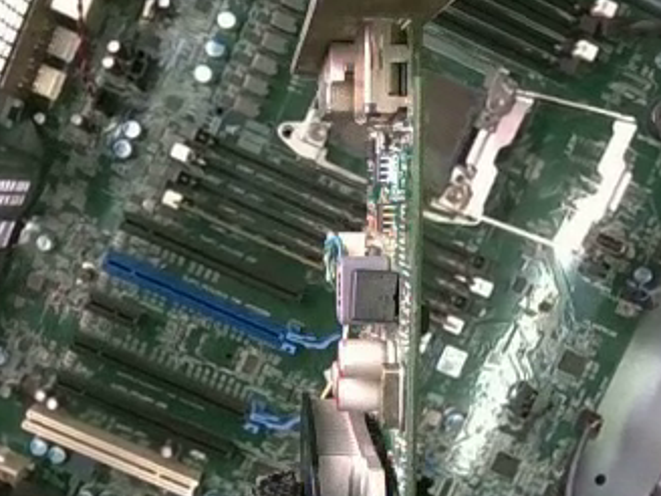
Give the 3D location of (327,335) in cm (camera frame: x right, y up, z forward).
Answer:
(-0.2, -4.1, 36.8)

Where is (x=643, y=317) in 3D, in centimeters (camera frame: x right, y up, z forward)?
(15.4, -3.5, 39.5)

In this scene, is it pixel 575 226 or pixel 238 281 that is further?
pixel 238 281

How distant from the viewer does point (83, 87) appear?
358 millimetres

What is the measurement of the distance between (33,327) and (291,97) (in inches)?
6.36

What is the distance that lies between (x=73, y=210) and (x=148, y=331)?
6.6 cm

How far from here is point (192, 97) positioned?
365 millimetres

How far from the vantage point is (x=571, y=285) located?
0.381 m

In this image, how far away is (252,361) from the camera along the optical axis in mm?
372

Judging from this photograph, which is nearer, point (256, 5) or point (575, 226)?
point (575, 226)

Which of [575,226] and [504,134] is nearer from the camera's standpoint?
[575,226]

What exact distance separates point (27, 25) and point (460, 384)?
9.87 inches

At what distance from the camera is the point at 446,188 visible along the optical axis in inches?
14.66

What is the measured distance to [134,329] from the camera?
36.8cm

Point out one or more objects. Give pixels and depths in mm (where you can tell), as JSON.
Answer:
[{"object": "gpu", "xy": [385, 367]}, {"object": "green motherboard", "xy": [160, 148], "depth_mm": 365}]

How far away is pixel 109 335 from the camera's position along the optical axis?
368mm

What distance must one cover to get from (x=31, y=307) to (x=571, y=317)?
25.6 cm

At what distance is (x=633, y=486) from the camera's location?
404 millimetres
